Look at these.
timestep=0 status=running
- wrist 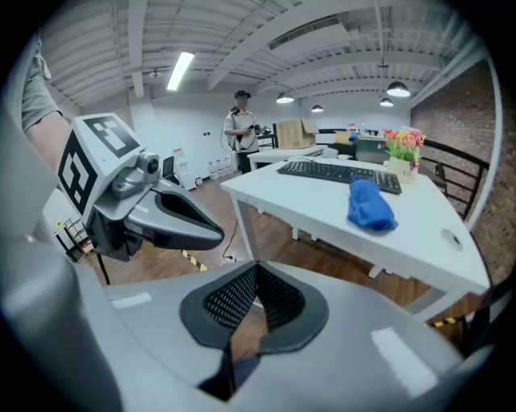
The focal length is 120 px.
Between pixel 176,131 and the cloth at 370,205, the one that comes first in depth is the cloth at 370,205.
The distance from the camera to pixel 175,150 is 2.57 metres.
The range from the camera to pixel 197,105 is 2.72 metres.
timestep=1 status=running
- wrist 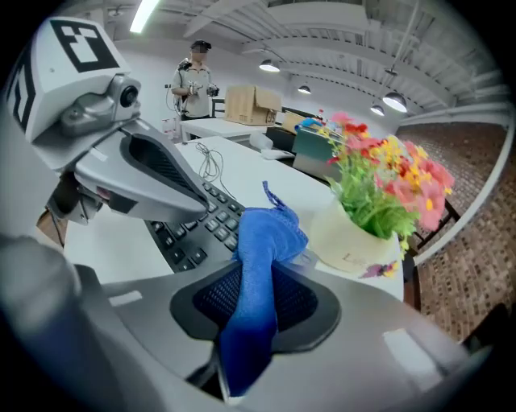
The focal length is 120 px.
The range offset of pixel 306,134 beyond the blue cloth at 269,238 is 0.19 metres.
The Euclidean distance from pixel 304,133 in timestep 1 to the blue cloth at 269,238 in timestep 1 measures 0.32 metres.
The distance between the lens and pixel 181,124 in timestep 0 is 2.61 metres.
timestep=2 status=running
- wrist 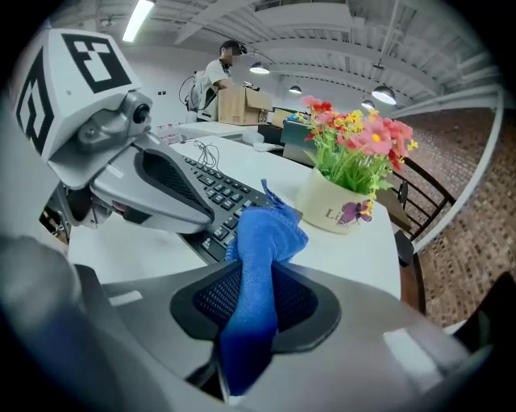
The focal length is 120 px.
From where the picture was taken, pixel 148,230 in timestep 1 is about 0.14 metres away.
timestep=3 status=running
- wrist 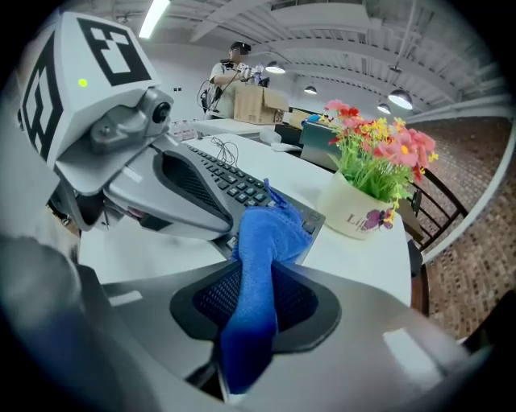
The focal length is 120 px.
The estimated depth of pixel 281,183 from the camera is 0.27 metres.
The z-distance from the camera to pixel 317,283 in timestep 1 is 0.06 metres.
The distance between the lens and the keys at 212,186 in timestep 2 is 0.20 metres.
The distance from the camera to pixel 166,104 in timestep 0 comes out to 2.20 metres.
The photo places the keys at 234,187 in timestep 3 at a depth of 0.20 metres.
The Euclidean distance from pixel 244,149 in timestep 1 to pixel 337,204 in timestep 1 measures 0.38 metres.
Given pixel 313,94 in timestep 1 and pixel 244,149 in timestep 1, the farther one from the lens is pixel 313,94 in timestep 1.
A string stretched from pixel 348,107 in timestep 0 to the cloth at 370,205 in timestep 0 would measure 5.91 metres.
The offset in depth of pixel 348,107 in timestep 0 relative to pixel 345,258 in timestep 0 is 2.53 metres.
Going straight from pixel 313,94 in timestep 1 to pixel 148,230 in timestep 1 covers 5.74 metres.
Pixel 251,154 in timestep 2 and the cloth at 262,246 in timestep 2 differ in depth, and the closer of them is the cloth at 262,246 in timestep 2.
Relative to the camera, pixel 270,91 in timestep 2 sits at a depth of 3.83 metres.
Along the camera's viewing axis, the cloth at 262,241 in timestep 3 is 0.11 metres out.
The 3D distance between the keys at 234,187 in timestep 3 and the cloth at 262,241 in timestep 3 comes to 0.12 metres.
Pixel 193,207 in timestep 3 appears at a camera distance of 0.09 metres.
